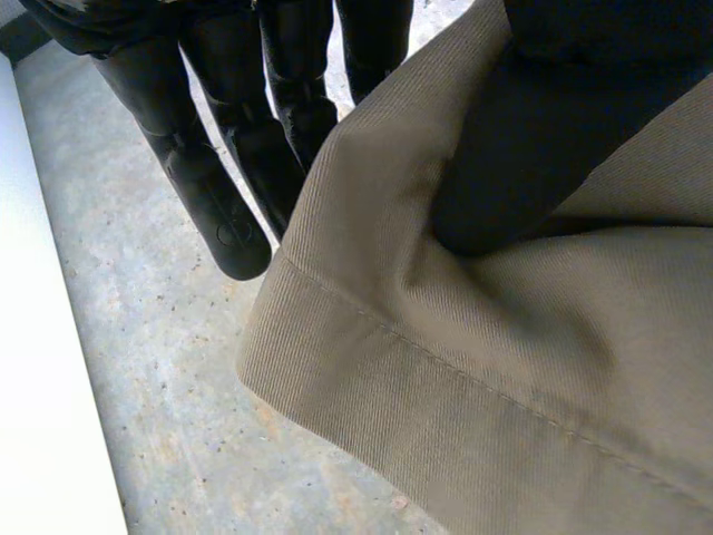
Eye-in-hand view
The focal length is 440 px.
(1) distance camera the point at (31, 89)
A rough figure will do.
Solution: 1020 millimetres
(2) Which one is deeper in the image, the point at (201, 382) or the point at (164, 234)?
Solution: The point at (164, 234)
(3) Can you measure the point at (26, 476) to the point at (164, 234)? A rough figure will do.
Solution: 385 millimetres
